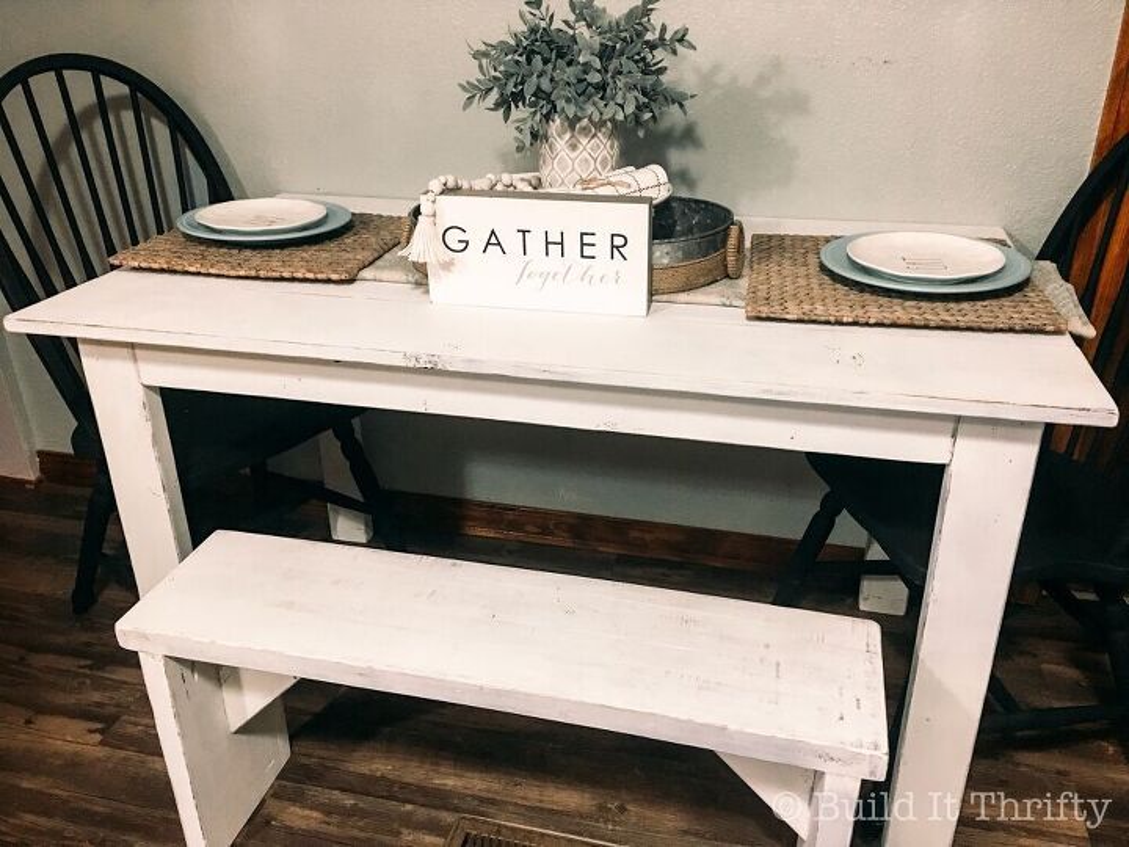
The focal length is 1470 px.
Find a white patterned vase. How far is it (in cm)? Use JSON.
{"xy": [577, 151], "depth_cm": 197.1}
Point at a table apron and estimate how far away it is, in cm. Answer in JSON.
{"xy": [557, 405], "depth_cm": 182.2}
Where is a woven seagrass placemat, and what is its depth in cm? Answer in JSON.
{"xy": [861, 305], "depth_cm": 185.8}
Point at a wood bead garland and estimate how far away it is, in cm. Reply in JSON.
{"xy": [450, 182], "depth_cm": 193.2}
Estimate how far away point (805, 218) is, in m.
2.287
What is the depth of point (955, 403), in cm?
166.9
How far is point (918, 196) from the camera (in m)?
2.229
